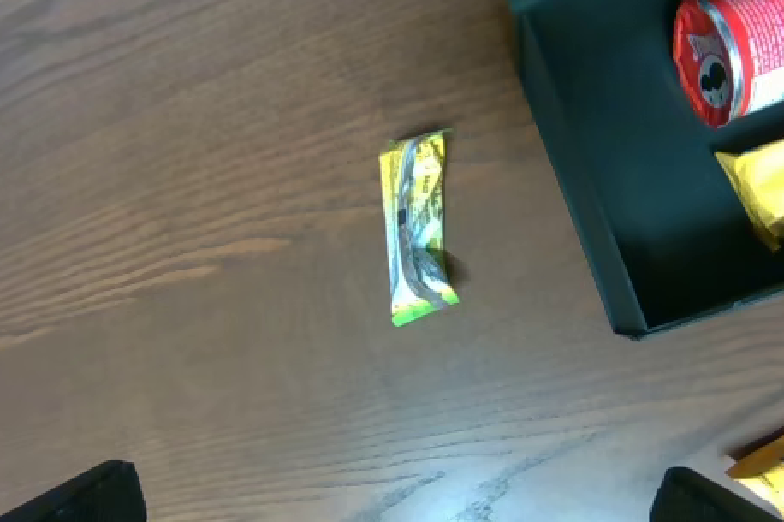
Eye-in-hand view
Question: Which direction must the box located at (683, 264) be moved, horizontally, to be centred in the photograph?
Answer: left

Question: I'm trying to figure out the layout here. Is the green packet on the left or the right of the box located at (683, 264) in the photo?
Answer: left

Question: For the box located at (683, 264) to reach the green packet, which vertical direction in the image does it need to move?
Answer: up

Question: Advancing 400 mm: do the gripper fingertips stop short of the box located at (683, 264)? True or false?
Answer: false

